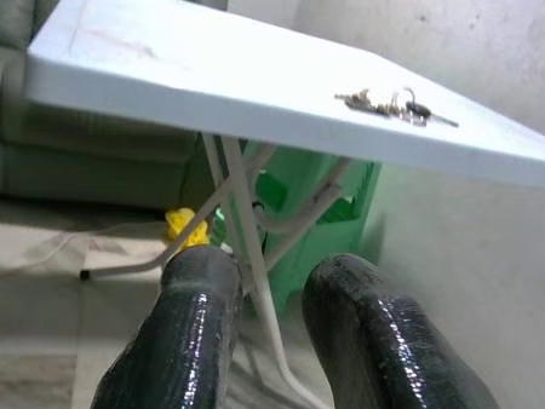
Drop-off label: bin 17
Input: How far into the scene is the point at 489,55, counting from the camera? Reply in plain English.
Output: 1.141 m, roughly.
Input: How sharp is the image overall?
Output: The image is somewhat soft and grainy, though the main objects are still easy to make out.
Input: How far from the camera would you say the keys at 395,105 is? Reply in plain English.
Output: 0.662 m, roughly.
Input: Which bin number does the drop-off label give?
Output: The drop-off label gives bin 17.
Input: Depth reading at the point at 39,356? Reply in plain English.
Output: Somewhere near 0.980 m.
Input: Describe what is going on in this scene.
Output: A white table with folding-style metal legs stands in a room, with a bunch of keys lying on top. Two dark, shiny gripper fingers reach in from the bottom of the view. Behind the table are a green plastic object, something bright yellow on the floor and a dark sofa-like seat.
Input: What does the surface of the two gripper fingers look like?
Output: Dark and glossy, with shiny highlights
